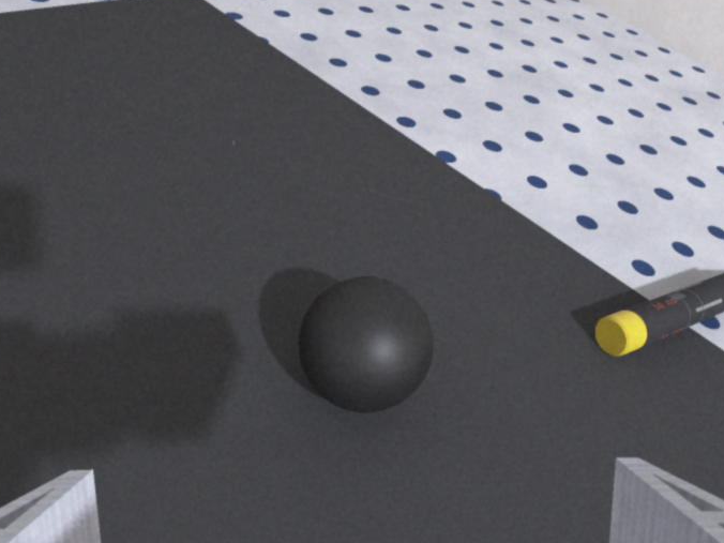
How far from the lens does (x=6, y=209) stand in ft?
0.89

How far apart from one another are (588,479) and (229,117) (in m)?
0.27

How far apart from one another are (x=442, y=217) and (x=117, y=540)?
219 millimetres

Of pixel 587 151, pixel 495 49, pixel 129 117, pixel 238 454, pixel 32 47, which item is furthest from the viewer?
pixel 495 49

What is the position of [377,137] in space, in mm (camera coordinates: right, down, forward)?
(10, -83, 379)

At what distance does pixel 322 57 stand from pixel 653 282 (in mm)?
274

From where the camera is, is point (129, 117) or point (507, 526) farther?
point (129, 117)

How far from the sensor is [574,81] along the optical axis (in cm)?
51.0

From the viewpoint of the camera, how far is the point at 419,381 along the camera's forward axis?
8.33 inches

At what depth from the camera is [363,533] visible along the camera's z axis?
19.6cm

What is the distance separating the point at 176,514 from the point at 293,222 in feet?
0.50

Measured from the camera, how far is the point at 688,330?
11.95 inches

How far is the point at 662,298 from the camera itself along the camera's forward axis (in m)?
0.29

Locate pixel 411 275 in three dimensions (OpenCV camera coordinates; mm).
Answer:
(24, 2, 292)

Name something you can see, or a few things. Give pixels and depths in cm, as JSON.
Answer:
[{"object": "ball", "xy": [365, 344], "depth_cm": 19.8}, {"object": "marker", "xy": [674, 312], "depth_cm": 28.3}]

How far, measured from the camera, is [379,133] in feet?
1.26

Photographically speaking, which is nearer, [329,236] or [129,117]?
[329,236]

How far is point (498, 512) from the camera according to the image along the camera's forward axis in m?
0.21
